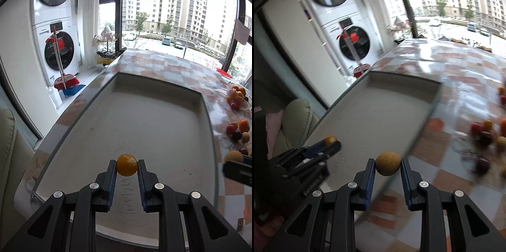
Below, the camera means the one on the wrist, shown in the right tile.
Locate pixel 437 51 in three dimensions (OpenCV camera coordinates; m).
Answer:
(0.213, -0.294, 0.357)

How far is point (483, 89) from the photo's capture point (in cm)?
20.1

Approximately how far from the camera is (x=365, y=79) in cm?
32.4

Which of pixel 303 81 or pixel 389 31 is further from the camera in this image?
pixel 389 31

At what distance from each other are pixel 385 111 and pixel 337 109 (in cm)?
12.9

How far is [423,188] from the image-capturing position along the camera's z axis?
2.67 inches

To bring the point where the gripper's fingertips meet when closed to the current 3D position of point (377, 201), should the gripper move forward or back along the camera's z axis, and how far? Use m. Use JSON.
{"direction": "forward", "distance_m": 0.028}

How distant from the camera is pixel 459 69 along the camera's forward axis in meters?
0.264

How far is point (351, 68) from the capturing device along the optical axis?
1.323 m

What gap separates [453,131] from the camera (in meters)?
0.178

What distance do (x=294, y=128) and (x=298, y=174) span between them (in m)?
0.567

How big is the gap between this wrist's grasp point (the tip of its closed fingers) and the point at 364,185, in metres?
0.055

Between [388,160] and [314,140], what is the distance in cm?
22.5

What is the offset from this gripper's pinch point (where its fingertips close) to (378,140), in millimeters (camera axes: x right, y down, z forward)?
(-11, -17, 86)

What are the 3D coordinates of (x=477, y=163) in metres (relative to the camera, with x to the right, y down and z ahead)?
(0.144, 0.054, 0.127)

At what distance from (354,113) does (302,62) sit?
0.757 meters

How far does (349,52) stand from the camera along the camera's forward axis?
1.179 metres

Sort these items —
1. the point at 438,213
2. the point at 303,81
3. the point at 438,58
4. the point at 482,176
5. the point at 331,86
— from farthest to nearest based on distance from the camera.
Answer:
the point at 331,86, the point at 303,81, the point at 438,58, the point at 482,176, the point at 438,213

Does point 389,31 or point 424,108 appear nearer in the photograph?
point 424,108

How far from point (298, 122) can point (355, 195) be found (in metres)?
0.644

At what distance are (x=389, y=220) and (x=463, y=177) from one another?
12.7 centimetres

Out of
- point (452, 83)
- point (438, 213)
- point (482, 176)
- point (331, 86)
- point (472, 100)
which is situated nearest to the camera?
point (438, 213)

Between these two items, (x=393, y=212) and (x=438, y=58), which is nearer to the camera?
(x=393, y=212)

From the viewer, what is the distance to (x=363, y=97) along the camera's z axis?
0.985 ft

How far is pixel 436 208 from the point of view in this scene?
0.158 feet

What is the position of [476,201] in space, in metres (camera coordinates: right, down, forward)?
(0.137, 0.106, 0.102)

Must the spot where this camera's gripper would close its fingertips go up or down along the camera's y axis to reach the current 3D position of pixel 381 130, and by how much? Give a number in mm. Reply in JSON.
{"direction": "up", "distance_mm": 35}
